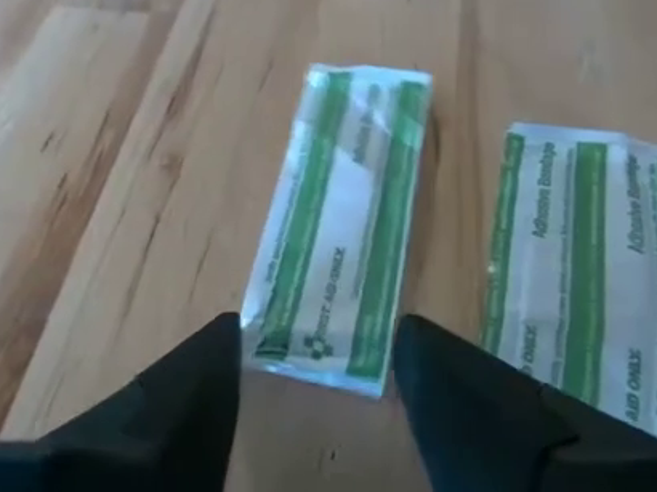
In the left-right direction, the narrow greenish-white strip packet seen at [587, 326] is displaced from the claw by 4.3 centimeters right.
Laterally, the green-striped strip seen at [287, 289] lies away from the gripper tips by 0.9 centimeters left.
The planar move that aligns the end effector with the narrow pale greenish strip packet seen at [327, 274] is 0.2 centimeters left and 1.8 centimeters up.
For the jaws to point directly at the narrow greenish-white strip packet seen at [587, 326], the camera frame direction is up.
